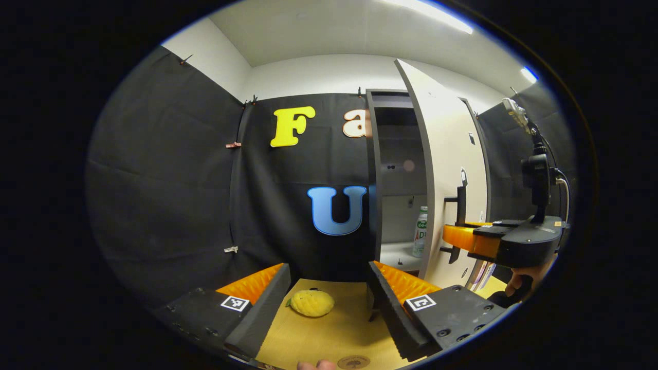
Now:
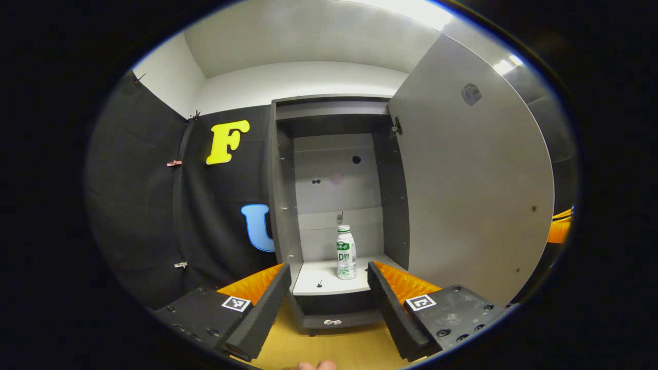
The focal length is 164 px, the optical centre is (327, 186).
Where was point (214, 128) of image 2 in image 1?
[276, 112]
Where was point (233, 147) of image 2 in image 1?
[300, 131]
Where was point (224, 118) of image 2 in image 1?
[285, 103]
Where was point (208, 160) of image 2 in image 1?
[273, 143]
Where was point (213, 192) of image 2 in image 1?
[277, 175]
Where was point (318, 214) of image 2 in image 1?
[392, 197]
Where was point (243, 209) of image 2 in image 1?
[310, 192]
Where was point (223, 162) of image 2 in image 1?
[290, 145]
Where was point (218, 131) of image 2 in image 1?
[281, 116]
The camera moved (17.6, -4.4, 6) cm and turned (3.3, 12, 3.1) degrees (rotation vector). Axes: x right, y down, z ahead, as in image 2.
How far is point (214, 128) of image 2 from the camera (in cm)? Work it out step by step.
In image 1: (276, 112)
Lens distortion: too large to triangulate
Estimated depth ≈ 82.6 cm
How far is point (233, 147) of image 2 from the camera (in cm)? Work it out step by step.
In image 1: (300, 131)
Lens distortion: too large to triangulate
Estimated depth ≈ 83.2 cm
